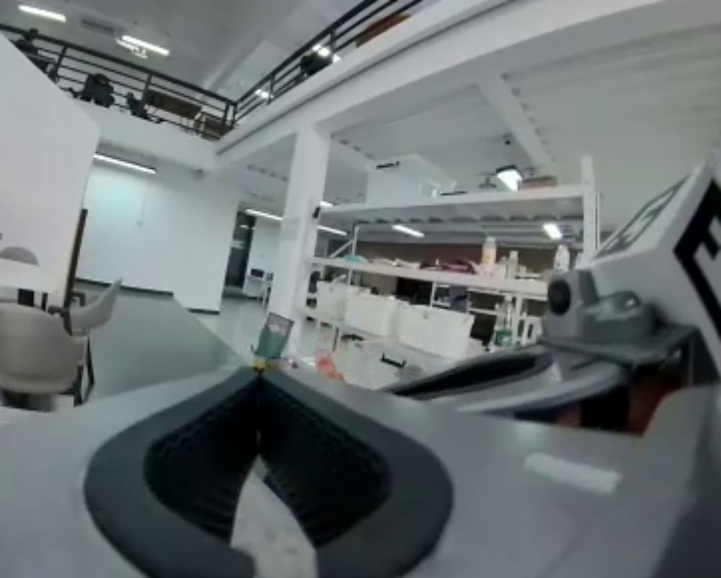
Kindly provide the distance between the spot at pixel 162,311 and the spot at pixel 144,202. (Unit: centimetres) 204.9
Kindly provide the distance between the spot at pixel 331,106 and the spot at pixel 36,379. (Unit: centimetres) 267.9
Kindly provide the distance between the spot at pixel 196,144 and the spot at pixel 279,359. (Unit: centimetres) 349.7
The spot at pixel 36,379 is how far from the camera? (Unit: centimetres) 70.2
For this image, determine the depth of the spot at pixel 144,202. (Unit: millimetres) 4131
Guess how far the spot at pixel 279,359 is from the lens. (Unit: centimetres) 238.3
